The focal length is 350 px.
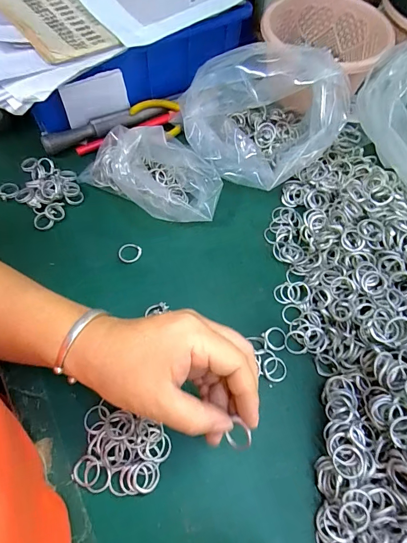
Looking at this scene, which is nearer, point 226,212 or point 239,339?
point 239,339

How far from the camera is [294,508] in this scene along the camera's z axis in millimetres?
262

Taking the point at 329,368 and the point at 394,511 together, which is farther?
the point at 329,368

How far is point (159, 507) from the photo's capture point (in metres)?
0.26

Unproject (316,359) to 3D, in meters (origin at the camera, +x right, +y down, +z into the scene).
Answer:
(0.101, 0.078, 0.311)

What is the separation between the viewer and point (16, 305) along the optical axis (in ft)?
0.76

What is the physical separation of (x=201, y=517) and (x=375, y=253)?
258 mm

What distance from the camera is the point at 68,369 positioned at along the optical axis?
0.22m

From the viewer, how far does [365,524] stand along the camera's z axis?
240mm

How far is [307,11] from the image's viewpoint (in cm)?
44.0

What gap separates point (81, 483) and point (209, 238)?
241mm

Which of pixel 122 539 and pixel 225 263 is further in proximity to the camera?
pixel 225 263

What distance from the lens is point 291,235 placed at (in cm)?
36.4

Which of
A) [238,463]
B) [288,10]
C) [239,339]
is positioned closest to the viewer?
[239,339]

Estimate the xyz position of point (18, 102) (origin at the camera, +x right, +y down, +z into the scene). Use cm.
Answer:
(-17.0, -15.5, 32.2)

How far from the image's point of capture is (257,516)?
26.1 centimetres

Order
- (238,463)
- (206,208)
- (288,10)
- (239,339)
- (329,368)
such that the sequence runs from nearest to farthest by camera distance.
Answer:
(239,339) → (238,463) → (329,368) → (206,208) → (288,10)

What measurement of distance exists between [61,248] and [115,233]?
5.7cm

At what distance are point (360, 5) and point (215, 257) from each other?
360mm

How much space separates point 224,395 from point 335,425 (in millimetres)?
97

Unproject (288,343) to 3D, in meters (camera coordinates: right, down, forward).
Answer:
(0.078, 0.067, 0.321)

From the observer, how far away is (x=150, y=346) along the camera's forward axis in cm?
20.7
